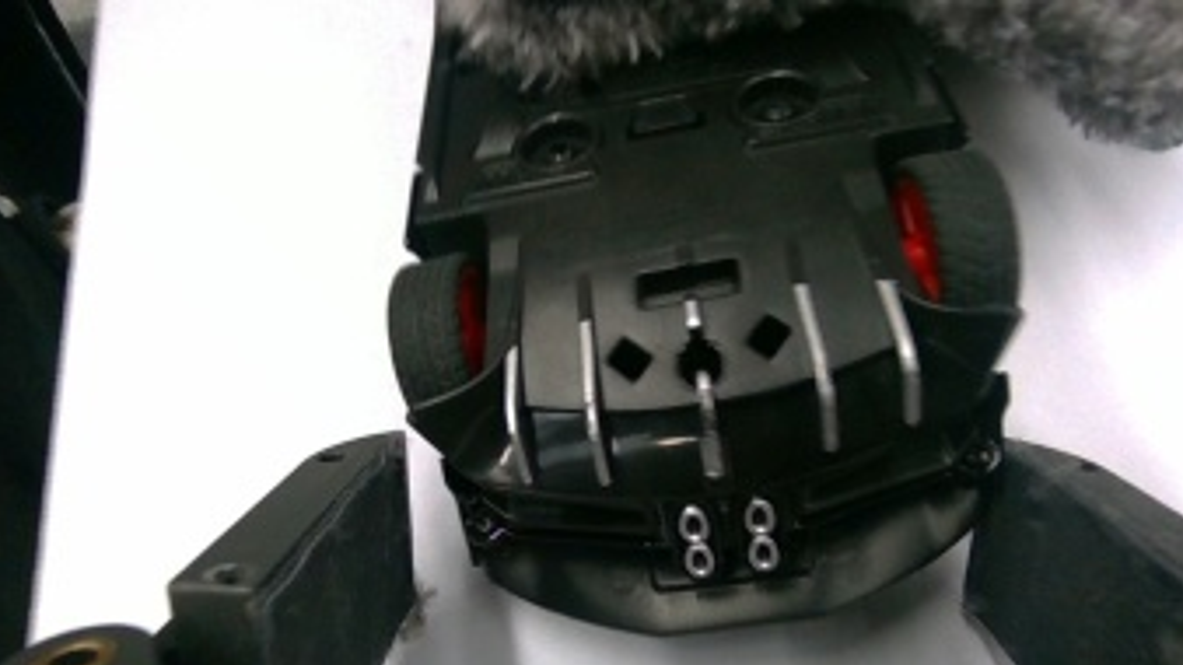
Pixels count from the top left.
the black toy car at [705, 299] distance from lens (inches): 2.9
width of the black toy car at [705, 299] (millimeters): 60
